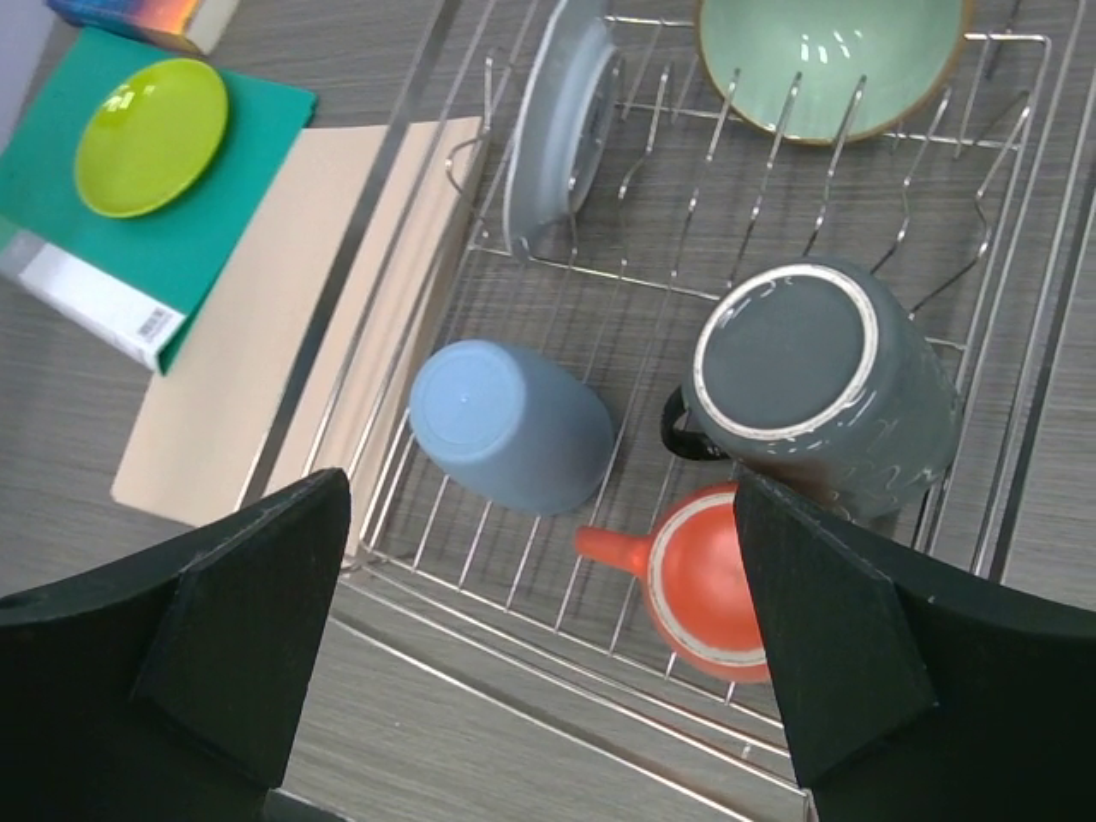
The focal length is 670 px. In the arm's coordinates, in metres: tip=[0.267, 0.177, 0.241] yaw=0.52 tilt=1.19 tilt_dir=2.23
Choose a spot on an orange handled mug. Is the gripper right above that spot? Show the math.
Orange handled mug: pixel (687, 564)
Spot straight below the gripper: (637, 537)
Gap right in the image ~ 0.018 m
Gap up in the image ~ -0.010 m
Image right, in the arm's axes = (cos(yaw), sin(yaw)) = (cos(0.52), sin(0.52)) = (0.868, 0.497)
Image up, in the arm's axes = (-sin(yaw), cos(yaw)) = (-0.497, 0.868)
Move = gap right * image right + gap up * image up = 0.018 * (0.868, 0.497) + (-0.010) * (-0.497, 0.868) = (0.021, 0.000) m
New position = tip + move = (0.267, 0.177) + (0.021, 0.000) = (0.288, 0.177) m
Length of the move = sqrt(0.021**2 + 0.000**2) = 0.021 m
Lined up (within 0.02 m)? 0.021 >= 0.02, so no
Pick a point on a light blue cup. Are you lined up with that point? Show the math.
Light blue cup: pixel (504, 420)
Spot straight below the gripper: (637, 537)
Gap right in the image ~ -0.049 m
Gap up in the image ~ 0.045 m
Image right, in the arm's axes = (cos(yaw), sin(yaw)) = (cos(0.52), sin(0.52)) = (0.868, 0.497)
Image up, in the arm's axes = (-sin(yaw), cos(yaw)) = (-0.497, 0.868)
Move = gap right * image right + gap up * image up = -0.049 * (0.868, 0.497) + 0.045 * (-0.497, 0.868) = (-0.065, 0.015) m
New position = tip + move = (0.267, 0.177) + (-0.065, 0.015) = (0.202, 0.192) m
Length of the move = sqrt((-0.065)**2 + 0.015**2) = 0.067 m
Lined up (within 0.02 m)? 0.067 >= 0.02, so no
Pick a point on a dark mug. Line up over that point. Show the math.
Dark mug: pixel (816, 384)
Spot straight below the gripper: (637, 537)
Gap right in the image ~ 0.067 m
Gap up in the image ~ 0.054 m
Image right, in the arm's axes = (cos(yaw), sin(yaw)) = (cos(0.52), sin(0.52)) = (0.868, 0.497)
Image up, in the arm's axes = (-sin(yaw), cos(yaw)) = (-0.497, 0.868)
Move = gap right * image right + gap up * image up = 0.067 * (0.868, 0.497) + 0.054 * (-0.497, 0.868) = (0.031, 0.080) m
New position = tip + move = (0.267, 0.177) + (0.031, 0.080) = (0.298, 0.257) m
Length of the move = sqrt(0.031**2 + 0.080**2) = 0.086 m
Lined up before moving (within 0.02 m)? 0.086 >= 0.02, so no
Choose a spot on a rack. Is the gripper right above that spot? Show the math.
Rack: pixel (702, 197)
Spot straight below the gripper: (637, 537)
Gap right in the image ~ 0.022 m
Gap up in the image ~ 0.211 m
Image right, in the arm's axes = (cos(yaw), sin(yaw)) = (cos(0.52), sin(0.52)) = (0.868, 0.497)
Image up, in the arm's axes = (-sin(yaw), cos(yaw)) = (-0.497, 0.868)
Move = gap right * image right + gap up * image up = 0.022 * (0.868, 0.497) + 0.211 * (-0.497, 0.868) = (-0.086, 0.194) m
New position = tip + move = (0.267, 0.177) + (-0.086, 0.194) = (0.181, 0.371) m
Length of the move = sqrt((-0.086)**2 + 0.194**2) = 0.212 m
Lined up (within 0.02 m)? 0.212 >= 0.02, so no
